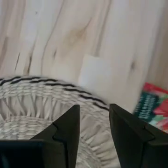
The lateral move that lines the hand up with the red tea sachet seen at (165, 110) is eleven centimetres to the right.
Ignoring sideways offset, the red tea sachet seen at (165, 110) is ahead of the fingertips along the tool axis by nine centimetres.
